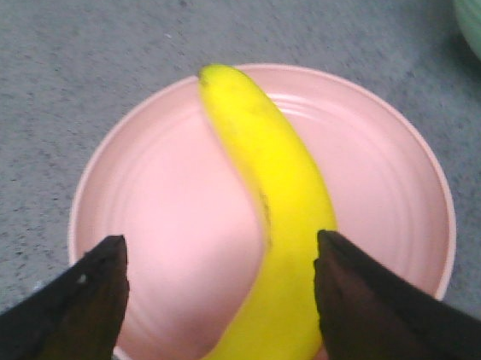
Query: Which side edge of the image is the pink plate at (160, 184) not close to, right or left?
Result: Right
Query: If we cropped this photo down to only its right half, would the part of the pink plate at (160, 184) still be in it?
Result: No
